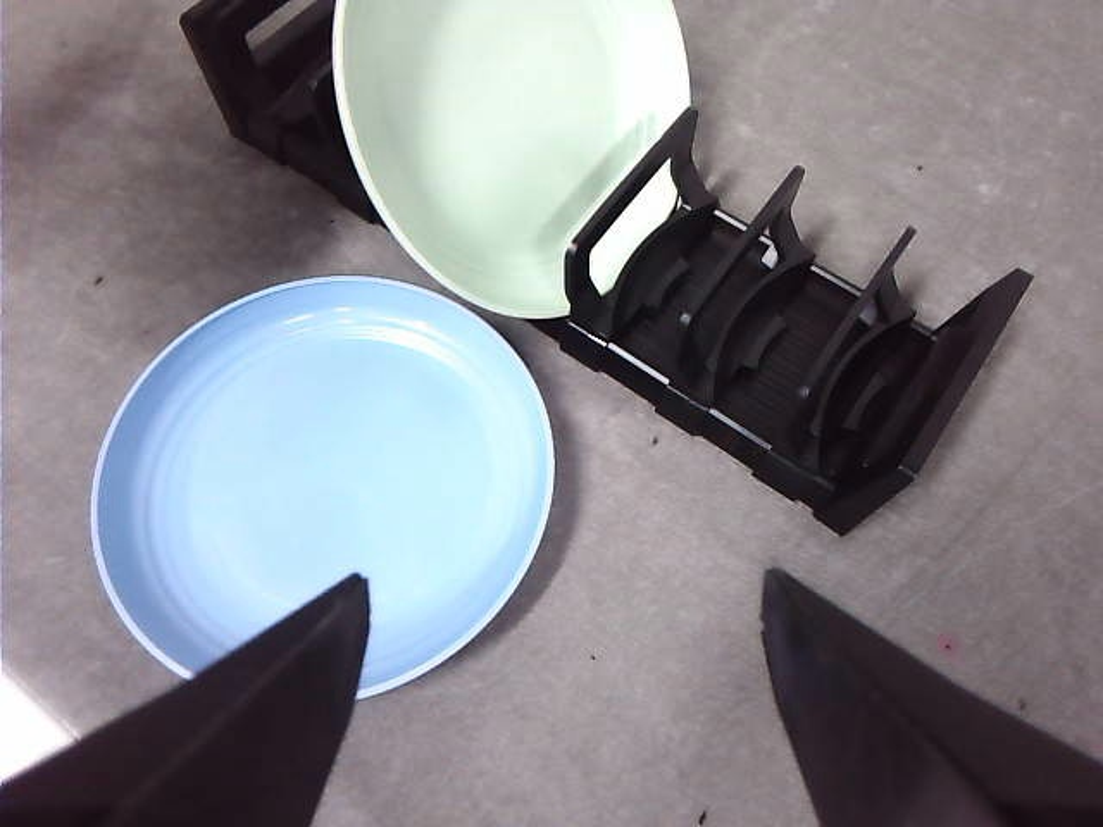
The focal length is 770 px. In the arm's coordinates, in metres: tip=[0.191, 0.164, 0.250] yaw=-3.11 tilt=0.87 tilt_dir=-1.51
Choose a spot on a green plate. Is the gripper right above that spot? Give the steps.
Green plate: pixel (498, 138)
Going straight down, the gripper lands at: (576, 743)
Gap right in the image ≈ -0.038 m
Gap up in the image ≈ 0.255 m
Image right, in the arm's axes = (cos(yaw), sin(yaw)) = (cos(-3.11), sin(-3.11)) = (-1.000, -0.032)
Image up, in the arm's axes = (-sin(yaw), cos(yaw)) = (0.032, -1.000)
Move = gap right × image right + gap up × image up = -0.038 × (-1.000, -0.032) + 0.255 × (0.032, -1.000) = (0.046, -0.254) m
Goal = tip + move = (0.191, 0.164) + (0.046, -0.254) = (0.237, -0.090) m
Distance to move = √(0.046² + (-0.254)²) = 0.258 m
Lined up (within 0.02 m)? 0.258 ≥ 0.02, so no
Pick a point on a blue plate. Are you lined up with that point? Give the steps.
Blue plate: pixel (317, 464)
Going straight down, the gripper lands at: (576, 743)
Gap right in the image ≈ -0.121 m
Gap up in the image ≈ 0.116 m
Image right, in the arm's axes = (cos(yaw), sin(yaw)) = (cos(-3.11), sin(-3.11)) = (-1.000, -0.032)
Image up, in the arm's axes = (-sin(yaw), cos(yaw)) = (0.032, -1.000)
Move = gap right × image right + gap up × image up = -0.121 × (-1.000, -0.032) + 0.116 × (0.032, -1.000) = (0.125, -0.112) m
Goal = tip + move = (0.191, 0.164) + (0.125, -0.112) = (0.316, 0.052) m
Distance to move = √(0.125² + (-0.112)²) = 0.168 m
Lined up (within 0.02 m)? 0.168 ≥ 0.02, so no
